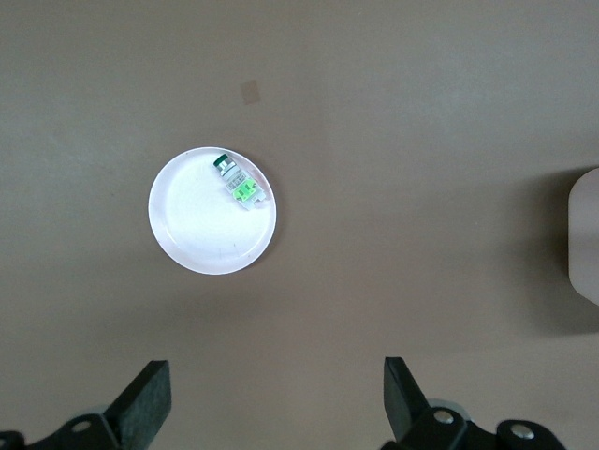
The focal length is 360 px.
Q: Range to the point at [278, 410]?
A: around 59.6 cm
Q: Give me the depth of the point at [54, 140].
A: around 52.8 cm
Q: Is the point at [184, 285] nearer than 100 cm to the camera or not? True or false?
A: true
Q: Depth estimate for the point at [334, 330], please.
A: around 56.8 cm
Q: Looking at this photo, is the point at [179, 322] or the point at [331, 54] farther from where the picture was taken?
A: the point at [179, 322]
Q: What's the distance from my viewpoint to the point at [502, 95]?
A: around 50.2 cm
